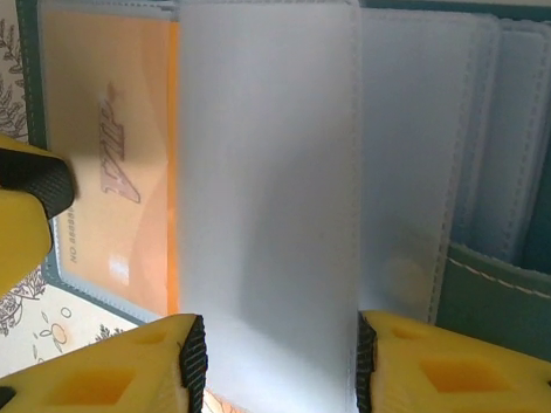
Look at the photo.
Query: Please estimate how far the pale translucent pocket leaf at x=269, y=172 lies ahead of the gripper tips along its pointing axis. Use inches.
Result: 0.6 in
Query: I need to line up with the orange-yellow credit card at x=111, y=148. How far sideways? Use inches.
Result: 1.8 in left
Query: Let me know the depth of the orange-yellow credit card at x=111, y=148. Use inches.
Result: 5.1 in
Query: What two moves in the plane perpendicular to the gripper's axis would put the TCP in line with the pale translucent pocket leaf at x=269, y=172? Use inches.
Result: 0.1 in left / 1.1 in up
